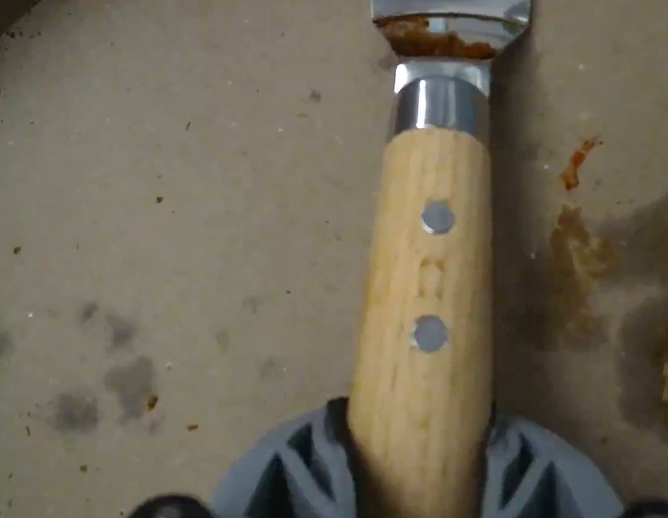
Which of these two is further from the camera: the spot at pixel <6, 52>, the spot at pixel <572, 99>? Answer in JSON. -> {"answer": "spot at pixel <6, 52>"}
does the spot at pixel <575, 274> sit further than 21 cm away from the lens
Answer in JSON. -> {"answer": false}
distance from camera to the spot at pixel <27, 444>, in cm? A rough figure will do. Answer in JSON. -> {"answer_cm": 15}
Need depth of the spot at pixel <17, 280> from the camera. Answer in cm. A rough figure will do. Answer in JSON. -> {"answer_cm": 16}
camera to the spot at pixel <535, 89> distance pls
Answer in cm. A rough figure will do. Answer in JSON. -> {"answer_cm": 14}
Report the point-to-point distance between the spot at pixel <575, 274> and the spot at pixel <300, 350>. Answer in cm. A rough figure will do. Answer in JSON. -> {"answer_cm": 7}
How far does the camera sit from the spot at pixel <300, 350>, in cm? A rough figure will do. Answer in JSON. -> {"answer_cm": 14}
